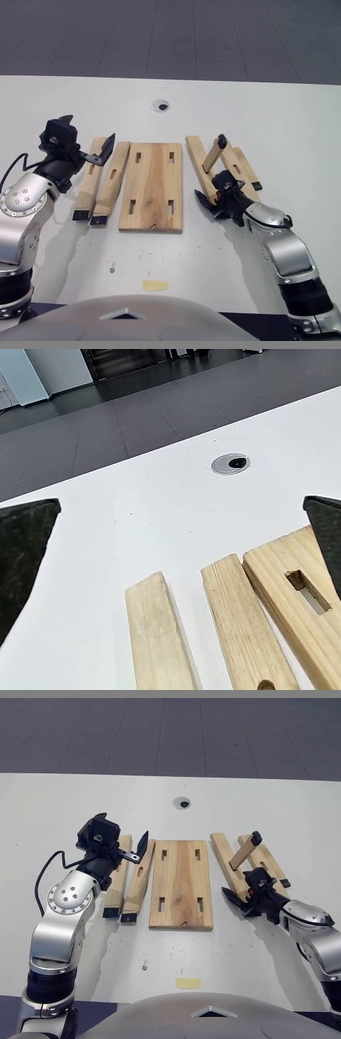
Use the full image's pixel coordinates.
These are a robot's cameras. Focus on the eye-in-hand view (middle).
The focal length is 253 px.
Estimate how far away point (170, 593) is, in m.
0.241
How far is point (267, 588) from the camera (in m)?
0.204
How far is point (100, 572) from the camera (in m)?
0.290
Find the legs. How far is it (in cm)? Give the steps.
Location: (158, 632)
Edges: (130, 643), (181, 630)
Apparent size = sqrt((181 - 130)^2 + (643 - 630)^2) = 53 px
True size: about 4.2 cm
Distance from the camera = focal length * true size / apparent size = 253 * 4.2 / 53 = 20.0 cm
